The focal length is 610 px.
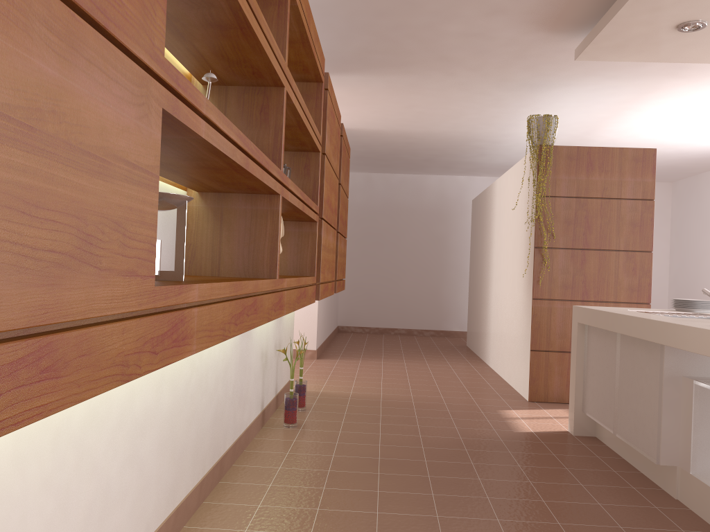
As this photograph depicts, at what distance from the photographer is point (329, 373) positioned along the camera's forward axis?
18.8 feet

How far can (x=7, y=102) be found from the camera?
21.3 inches

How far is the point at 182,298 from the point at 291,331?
3.76 metres

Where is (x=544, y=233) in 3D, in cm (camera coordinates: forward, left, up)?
(471, -145, 25)

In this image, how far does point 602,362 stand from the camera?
3473 mm

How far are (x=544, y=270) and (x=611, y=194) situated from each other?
779mm

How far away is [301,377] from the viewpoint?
13.7 feet

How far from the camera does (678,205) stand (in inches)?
359

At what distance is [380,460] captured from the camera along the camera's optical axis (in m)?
3.14

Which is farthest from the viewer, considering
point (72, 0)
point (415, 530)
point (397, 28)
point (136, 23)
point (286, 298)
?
point (397, 28)

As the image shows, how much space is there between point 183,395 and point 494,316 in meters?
4.66

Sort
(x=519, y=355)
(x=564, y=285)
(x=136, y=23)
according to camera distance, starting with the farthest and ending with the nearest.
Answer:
(x=519, y=355)
(x=564, y=285)
(x=136, y=23)

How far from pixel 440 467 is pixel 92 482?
1932mm

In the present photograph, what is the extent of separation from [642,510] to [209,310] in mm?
2256

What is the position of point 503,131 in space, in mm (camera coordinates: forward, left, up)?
(6513, -1568, 1421)

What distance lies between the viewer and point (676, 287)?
9073 millimetres

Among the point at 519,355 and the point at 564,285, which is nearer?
the point at 564,285

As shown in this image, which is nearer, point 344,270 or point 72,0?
point 72,0

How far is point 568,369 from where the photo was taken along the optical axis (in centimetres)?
476

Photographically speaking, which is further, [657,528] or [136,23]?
[657,528]

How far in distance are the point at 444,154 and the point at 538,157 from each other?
3183 millimetres

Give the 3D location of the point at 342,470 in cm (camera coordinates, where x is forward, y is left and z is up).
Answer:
(296, 6, -98)

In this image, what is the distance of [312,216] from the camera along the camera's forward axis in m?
2.77
